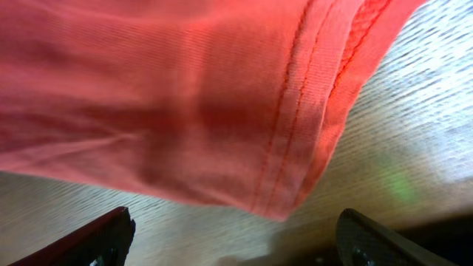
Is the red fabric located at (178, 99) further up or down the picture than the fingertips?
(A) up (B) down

A

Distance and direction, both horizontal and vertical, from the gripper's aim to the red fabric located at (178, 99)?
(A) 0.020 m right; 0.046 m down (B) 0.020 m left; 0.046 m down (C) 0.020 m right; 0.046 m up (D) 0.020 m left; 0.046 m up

D

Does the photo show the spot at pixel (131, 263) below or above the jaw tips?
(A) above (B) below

B

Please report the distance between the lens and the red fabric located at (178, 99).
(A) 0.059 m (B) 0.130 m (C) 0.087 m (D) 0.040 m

C

